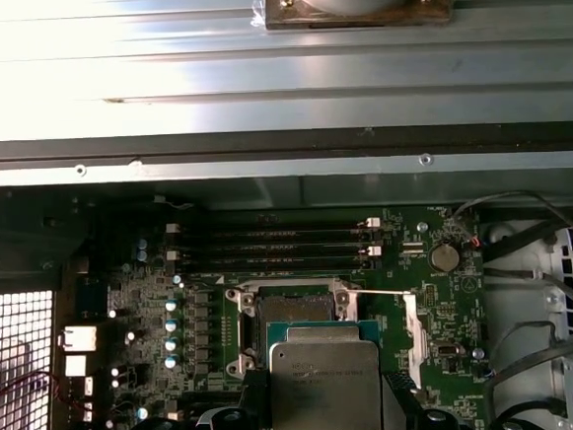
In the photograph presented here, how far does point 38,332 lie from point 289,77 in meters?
0.265

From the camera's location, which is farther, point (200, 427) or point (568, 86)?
point (568, 86)

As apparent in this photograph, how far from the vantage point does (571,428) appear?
8.28 inches

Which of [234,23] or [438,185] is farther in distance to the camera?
[234,23]

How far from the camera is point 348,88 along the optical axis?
32.8cm

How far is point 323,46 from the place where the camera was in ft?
1.095

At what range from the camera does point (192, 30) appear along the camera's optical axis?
34.3cm

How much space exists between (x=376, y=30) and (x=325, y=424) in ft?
1.016

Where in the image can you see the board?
[429, 318]

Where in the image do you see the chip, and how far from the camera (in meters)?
[323,394], 0.144 meters

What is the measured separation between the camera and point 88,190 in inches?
9.11

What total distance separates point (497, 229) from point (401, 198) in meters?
0.095

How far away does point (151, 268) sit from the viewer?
30.3 cm

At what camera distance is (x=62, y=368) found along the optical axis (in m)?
0.269

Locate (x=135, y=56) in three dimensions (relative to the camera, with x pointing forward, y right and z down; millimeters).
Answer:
(343, -132, -138)

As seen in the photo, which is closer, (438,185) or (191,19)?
(438,185)

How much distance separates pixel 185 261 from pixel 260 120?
131 millimetres

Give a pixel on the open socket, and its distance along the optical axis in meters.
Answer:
(294, 312), 0.289 meters

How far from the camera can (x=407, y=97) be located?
324 mm

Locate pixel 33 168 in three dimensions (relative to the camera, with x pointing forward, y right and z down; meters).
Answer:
(0.159, -0.102, -0.019)
